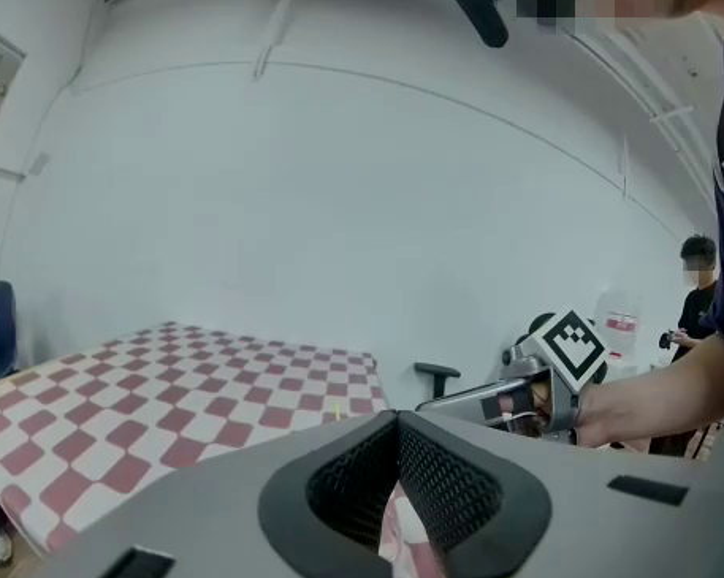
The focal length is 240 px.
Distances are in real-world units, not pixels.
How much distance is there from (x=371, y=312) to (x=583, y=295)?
4.495 feet

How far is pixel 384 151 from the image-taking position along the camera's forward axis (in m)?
1.030

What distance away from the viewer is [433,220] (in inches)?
41.95

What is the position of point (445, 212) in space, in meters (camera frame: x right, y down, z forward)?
(0.395, -0.368, 1.065)

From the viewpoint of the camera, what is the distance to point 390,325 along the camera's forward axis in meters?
1.094

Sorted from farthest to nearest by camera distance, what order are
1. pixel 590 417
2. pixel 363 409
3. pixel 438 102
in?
1. pixel 438 102
2. pixel 363 409
3. pixel 590 417

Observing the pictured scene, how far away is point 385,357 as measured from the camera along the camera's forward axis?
1107 millimetres

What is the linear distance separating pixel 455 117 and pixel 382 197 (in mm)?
611

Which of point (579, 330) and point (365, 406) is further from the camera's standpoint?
point (365, 406)

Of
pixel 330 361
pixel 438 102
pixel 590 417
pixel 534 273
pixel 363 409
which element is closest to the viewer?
pixel 590 417

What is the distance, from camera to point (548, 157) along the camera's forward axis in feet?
3.505

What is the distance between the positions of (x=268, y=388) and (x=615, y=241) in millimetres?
2221

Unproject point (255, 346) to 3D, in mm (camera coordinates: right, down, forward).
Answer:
(-450, 237, 970)

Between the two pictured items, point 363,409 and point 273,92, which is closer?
point 363,409

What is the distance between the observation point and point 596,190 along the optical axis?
3.613ft

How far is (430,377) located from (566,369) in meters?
1.060

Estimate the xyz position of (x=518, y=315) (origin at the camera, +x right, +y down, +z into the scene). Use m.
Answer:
(0.849, 0.148, 1.128)

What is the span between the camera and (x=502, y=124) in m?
1.042

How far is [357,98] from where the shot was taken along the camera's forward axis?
100.3cm

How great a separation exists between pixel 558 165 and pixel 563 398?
1629 mm

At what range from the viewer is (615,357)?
3.173 feet

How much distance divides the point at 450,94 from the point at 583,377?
1.455 metres

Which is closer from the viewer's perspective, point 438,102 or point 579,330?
point 579,330
